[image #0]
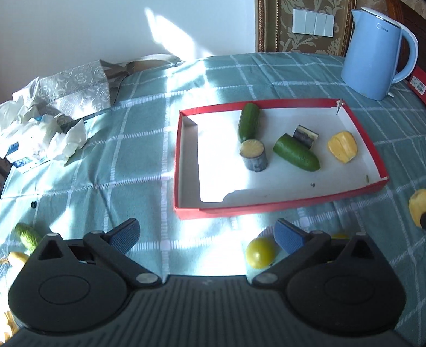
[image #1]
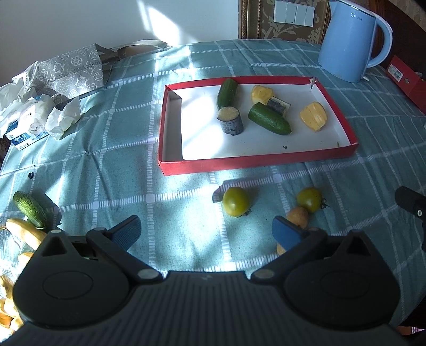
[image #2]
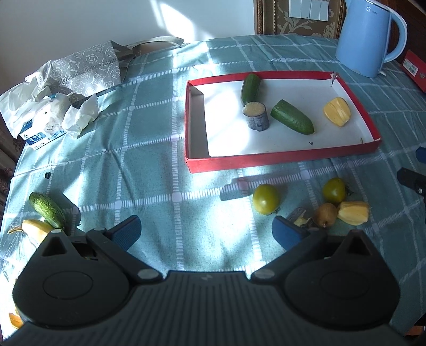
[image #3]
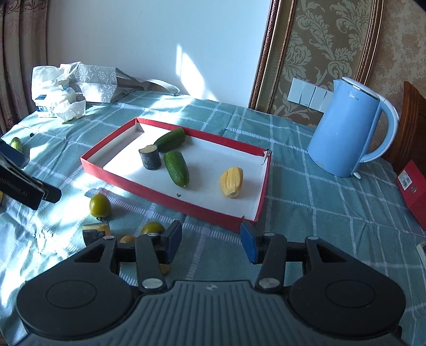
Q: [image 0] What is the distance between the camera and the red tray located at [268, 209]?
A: I'd estimate 235 mm.
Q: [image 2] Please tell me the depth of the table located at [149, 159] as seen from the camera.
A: 297 mm or so.
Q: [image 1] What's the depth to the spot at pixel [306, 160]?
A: Estimated at 272 mm.
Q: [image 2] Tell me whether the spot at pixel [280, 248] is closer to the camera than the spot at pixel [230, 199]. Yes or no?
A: Yes.
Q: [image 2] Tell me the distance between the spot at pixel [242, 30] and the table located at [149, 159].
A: roughly 636 mm
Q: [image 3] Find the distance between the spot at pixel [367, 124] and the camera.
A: 342 mm, roughly.
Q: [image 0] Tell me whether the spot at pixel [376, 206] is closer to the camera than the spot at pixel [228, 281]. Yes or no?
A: No.
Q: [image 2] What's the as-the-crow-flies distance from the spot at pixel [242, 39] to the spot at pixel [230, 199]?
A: roughly 502 mm
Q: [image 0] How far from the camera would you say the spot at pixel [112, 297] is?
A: Its depth is about 48 mm.
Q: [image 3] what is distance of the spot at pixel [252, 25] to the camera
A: About 551 mm from the camera.
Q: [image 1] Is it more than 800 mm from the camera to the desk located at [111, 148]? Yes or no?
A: No.
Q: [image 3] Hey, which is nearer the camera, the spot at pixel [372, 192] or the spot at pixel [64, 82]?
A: The spot at pixel [372, 192], I think.
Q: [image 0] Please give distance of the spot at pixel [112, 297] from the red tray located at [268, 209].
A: It's about 211 mm.
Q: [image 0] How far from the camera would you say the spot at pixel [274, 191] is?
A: The depth is 267 mm.
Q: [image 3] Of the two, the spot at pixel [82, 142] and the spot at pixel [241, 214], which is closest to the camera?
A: The spot at pixel [241, 214] is the nearer one.
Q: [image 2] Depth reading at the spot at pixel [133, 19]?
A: 527 mm.
